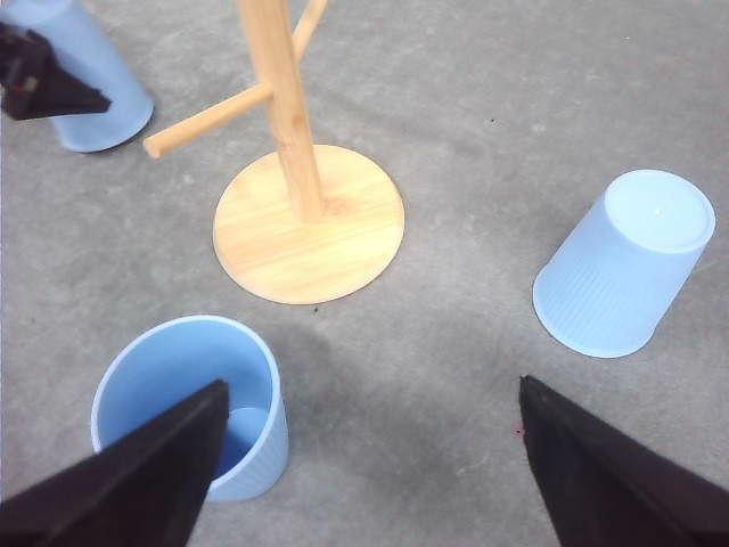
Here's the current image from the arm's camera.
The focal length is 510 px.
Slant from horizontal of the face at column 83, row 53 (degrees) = 87
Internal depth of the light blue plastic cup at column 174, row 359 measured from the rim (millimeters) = 107
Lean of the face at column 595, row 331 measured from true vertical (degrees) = 7
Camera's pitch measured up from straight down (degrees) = 31
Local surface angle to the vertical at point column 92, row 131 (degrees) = 7
